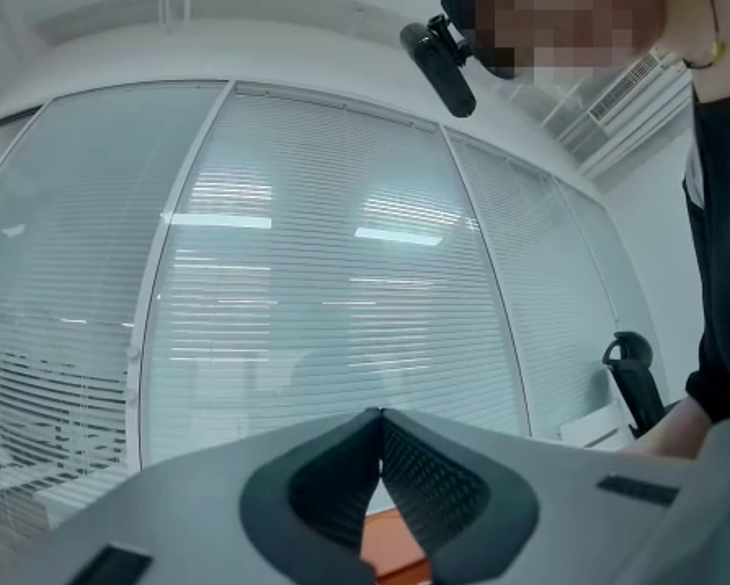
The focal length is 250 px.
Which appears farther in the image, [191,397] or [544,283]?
[544,283]

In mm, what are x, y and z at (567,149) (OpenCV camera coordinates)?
(2264, -1603, 2018)

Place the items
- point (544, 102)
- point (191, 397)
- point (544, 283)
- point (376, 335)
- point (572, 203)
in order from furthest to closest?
point (544, 102)
point (572, 203)
point (544, 283)
point (376, 335)
point (191, 397)

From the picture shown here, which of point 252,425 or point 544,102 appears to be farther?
point 544,102

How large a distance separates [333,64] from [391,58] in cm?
62.1

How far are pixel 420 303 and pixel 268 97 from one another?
1.10 m

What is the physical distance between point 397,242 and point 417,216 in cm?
15.7

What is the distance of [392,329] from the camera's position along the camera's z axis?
68.0cm

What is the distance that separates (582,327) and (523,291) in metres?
0.47

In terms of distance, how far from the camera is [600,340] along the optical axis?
3.267ft

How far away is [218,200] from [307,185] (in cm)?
28.6

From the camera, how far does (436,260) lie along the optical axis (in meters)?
0.81

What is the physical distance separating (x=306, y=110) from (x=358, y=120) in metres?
0.24

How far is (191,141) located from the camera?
0.67m

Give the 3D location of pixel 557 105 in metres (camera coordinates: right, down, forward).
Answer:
(1.895, -1.853, 1.659)

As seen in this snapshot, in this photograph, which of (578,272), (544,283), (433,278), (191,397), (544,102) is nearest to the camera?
(191,397)

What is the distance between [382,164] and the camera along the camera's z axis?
35.91 inches

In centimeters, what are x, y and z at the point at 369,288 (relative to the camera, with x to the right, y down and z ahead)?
(1.4, -1.2, 70.3)

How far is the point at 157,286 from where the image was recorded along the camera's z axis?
508mm

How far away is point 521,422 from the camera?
695 millimetres

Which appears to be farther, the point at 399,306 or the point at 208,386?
the point at 399,306

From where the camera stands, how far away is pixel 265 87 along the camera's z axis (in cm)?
87.5

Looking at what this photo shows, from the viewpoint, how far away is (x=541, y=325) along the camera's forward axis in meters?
0.87
